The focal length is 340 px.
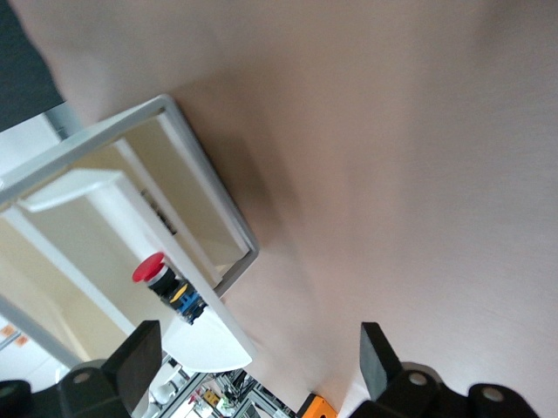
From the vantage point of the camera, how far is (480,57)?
0.192m

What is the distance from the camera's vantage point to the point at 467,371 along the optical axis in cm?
39.8

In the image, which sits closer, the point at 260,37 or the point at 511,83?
the point at 511,83

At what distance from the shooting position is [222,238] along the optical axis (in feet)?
1.855

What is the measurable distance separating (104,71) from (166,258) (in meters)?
0.356

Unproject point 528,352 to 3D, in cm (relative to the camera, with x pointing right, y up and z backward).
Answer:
(23.2, -13.1, -31.5)

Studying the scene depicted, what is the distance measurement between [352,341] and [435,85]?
1.471 feet

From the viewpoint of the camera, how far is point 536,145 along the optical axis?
0.665 ft

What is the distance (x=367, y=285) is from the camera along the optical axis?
420 mm

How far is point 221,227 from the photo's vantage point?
21.21 inches

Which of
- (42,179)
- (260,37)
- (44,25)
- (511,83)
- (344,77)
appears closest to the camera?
(511,83)

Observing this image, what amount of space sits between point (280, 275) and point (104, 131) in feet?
1.125

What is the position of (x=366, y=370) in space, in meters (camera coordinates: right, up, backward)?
(0.035, -0.066, -0.139)

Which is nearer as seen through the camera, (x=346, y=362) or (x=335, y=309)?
(x=335, y=309)

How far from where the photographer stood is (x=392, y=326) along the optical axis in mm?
442

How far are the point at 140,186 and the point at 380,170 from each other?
0.299 meters

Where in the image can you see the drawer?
(79, 252)

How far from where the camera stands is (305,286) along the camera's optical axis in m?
0.539
